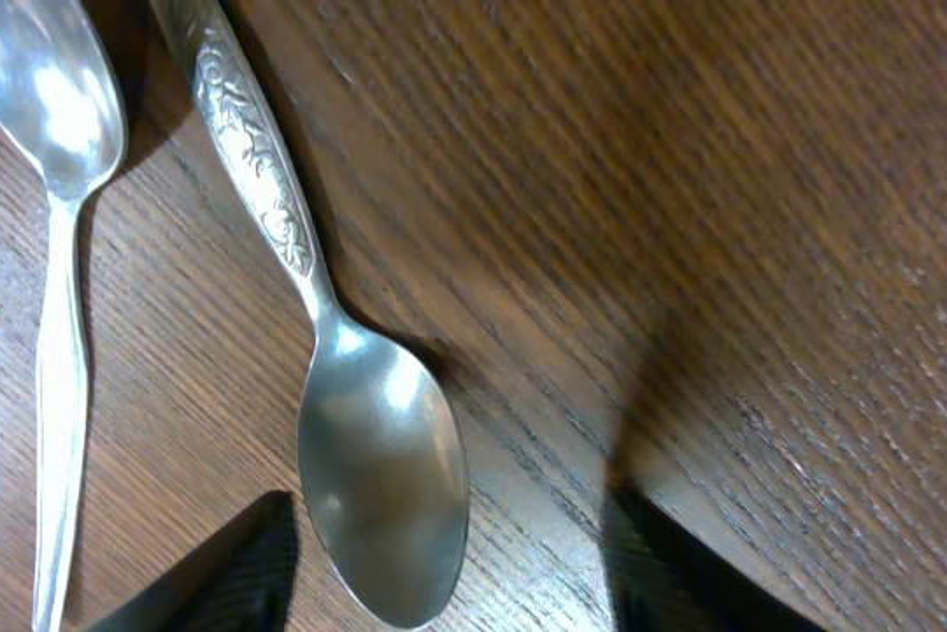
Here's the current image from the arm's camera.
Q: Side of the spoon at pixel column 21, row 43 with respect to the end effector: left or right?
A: Should be left.
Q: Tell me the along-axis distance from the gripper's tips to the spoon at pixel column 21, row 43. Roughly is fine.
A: The spoon at pixel column 21, row 43: 0.02 m.
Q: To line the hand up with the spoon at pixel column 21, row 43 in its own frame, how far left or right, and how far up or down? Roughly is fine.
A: The gripper should go 0.06 m to the left and 0.07 m up.
